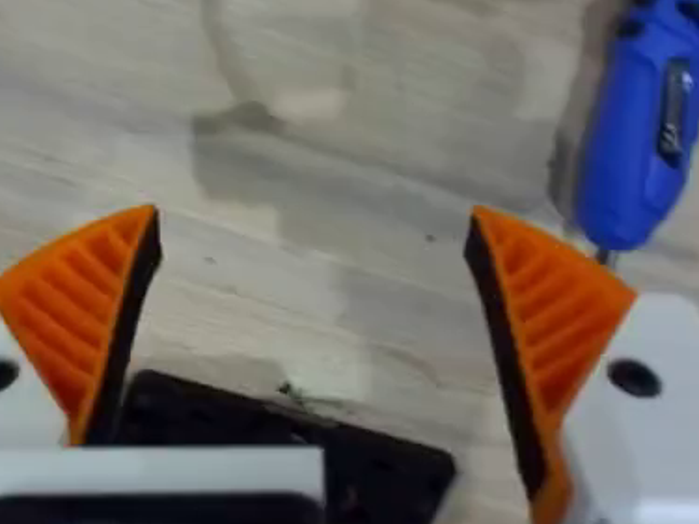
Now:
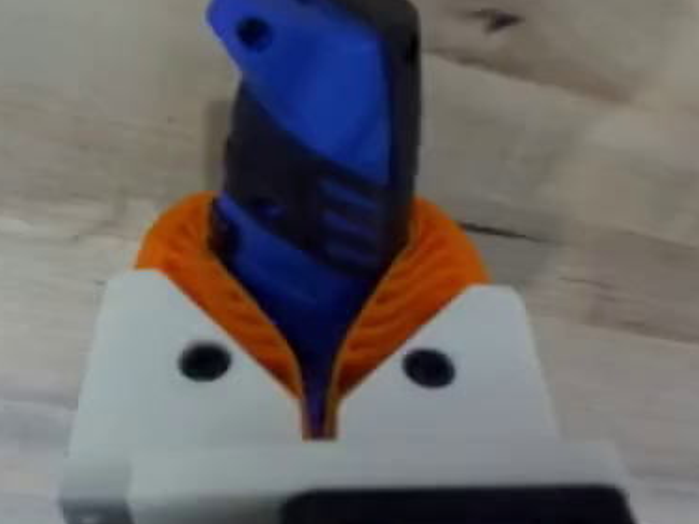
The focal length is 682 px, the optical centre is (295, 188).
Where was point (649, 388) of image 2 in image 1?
out of view
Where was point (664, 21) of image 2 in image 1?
out of view
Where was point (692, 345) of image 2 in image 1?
out of view
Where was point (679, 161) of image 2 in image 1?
out of view
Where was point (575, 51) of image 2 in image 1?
out of view
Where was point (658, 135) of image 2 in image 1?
out of view
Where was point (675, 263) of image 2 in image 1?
out of view
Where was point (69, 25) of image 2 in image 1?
out of view
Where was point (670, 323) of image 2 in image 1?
out of view
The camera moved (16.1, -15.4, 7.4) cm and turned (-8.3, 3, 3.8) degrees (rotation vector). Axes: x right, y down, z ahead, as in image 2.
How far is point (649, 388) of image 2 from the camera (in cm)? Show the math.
In image 1: out of view, so can't triangulate
Estimated depth ≈ 26.7 cm
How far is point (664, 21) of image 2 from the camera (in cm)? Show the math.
In image 1: out of view, so can't triangulate
Estimated depth ≈ 19.1 cm
